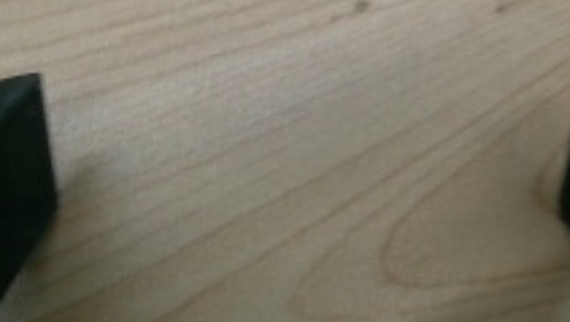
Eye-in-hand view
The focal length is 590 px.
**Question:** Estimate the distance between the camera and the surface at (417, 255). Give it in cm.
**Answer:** 9.9

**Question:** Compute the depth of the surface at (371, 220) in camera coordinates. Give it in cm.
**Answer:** 10.1

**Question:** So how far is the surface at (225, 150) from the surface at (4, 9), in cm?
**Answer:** 5.3

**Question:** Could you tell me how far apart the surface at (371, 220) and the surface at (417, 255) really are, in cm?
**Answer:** 0.9

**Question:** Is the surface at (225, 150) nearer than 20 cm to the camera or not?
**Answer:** Yep.

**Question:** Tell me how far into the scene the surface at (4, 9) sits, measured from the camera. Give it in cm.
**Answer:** 11.1

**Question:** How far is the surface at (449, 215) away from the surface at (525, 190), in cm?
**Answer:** 1.4

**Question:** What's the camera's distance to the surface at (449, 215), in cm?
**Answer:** 10.1

